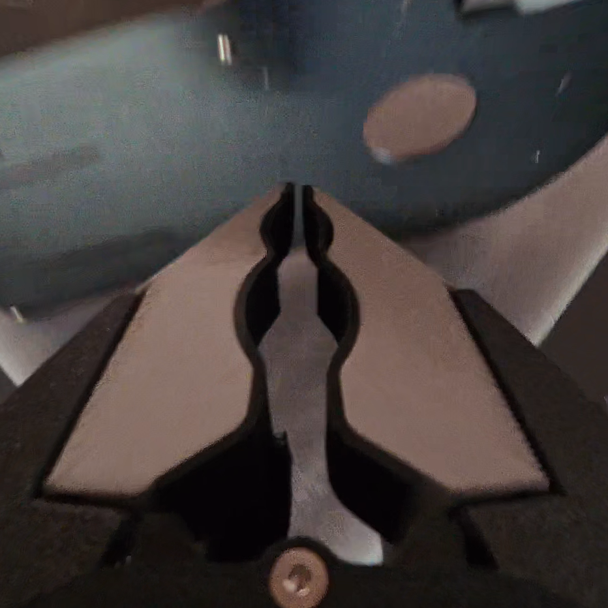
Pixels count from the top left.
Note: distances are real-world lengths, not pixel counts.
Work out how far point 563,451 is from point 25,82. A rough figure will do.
15 cm
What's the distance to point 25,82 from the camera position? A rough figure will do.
14 cm
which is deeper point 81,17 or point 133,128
point 81,17
